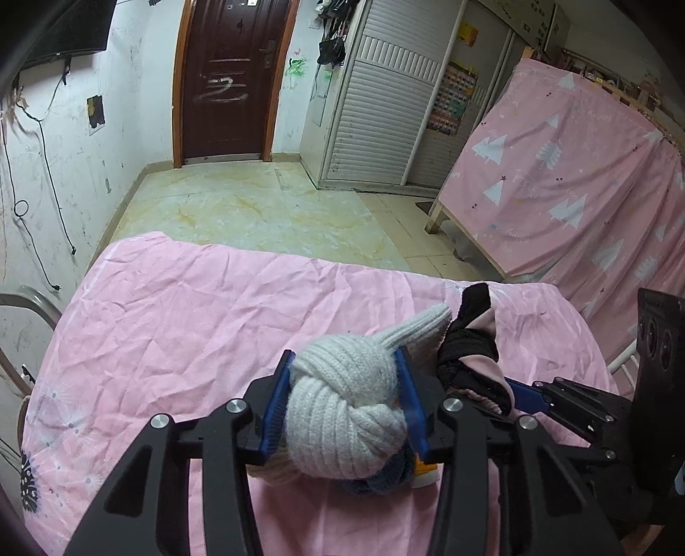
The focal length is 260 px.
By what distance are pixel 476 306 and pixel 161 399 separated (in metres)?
0.20

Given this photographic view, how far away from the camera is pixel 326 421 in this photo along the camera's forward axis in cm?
7.6

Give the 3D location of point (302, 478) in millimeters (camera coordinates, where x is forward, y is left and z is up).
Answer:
(107, 21, -94)

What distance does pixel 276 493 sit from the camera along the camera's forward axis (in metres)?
0.10

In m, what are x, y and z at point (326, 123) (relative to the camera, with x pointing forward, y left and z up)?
(1.578, 0.123, 1.186)

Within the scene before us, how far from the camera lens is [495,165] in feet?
4.05

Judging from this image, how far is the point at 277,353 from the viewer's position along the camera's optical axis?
0.15 metres

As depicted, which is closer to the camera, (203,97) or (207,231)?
(207,231)

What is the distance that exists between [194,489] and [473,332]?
188mm

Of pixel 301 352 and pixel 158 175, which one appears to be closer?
pixel 301 352

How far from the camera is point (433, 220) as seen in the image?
176.5 cm

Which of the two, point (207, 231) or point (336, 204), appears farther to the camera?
point (336, 204)

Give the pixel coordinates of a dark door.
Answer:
(228,77)

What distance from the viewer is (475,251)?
5.084 ft

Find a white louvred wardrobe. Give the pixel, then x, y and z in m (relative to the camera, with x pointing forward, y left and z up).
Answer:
[385, 107], at (1.523, -0.297, 1.316)

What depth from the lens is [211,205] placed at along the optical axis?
1516mm

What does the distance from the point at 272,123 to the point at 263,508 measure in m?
2.44

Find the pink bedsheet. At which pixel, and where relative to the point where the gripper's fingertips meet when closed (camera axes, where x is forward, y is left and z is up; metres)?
(180, 316), offset (0.018, 0.107, 0.018)

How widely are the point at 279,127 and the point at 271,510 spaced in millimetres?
2485

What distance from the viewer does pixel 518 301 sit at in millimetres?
244

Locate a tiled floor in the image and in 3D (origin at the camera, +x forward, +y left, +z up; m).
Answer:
[256,205], at (1.608, 0.576, 0.570)
